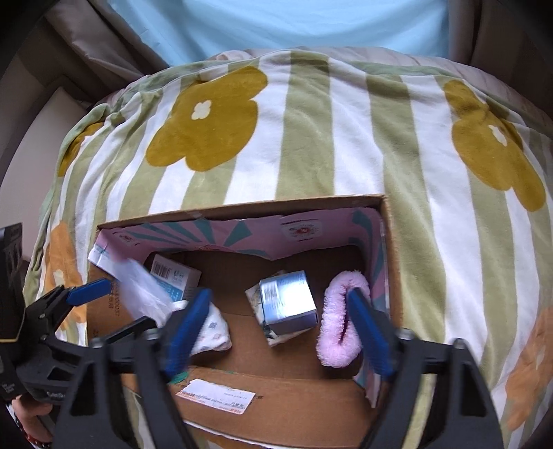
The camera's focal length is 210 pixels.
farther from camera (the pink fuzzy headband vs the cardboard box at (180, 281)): The cardboard box.
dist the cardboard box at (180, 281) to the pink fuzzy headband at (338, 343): 182 mm.
